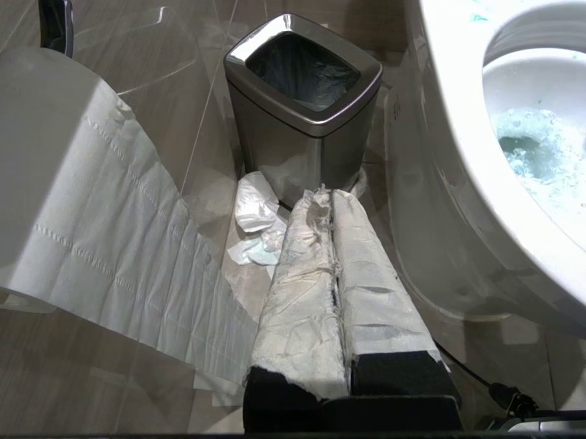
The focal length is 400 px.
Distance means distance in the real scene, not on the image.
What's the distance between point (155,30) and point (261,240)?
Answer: ~0.453 metres
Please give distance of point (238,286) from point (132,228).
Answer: ~0.573 metres
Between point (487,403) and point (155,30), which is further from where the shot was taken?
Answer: point (487,403)
